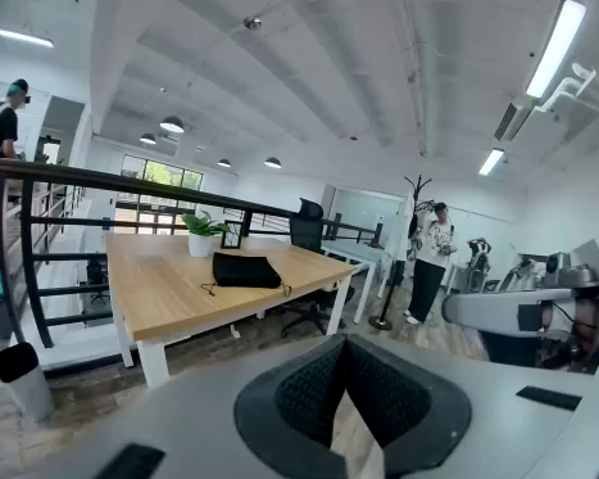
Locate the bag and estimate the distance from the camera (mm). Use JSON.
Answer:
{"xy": [246, 270], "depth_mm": 762}

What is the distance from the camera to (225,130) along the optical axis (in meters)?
5.840

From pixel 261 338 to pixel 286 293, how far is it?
1.070 m

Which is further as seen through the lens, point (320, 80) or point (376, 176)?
point (376, 176)

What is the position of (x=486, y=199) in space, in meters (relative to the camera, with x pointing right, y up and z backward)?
(4.658, 1.063, -3.429)

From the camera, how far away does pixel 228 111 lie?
15.772 feet

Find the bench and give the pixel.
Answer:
(162, 294)

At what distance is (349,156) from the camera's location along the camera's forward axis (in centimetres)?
548.6

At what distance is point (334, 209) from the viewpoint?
19.535ft

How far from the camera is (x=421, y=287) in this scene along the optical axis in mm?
2118

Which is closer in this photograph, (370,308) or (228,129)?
(370,308)

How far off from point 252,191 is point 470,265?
6.900 metres

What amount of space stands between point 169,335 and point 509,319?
530 mm

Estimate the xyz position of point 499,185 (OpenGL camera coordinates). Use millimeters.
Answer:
(4985, 1448, -3207)

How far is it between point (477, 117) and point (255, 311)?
4323 mm

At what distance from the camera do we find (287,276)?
811 millimetres

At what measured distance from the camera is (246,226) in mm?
1597

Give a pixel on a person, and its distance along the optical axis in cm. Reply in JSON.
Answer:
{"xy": [430, 258], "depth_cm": 203.3}

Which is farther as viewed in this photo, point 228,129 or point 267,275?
point 228,129

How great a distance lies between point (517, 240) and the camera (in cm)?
292.4
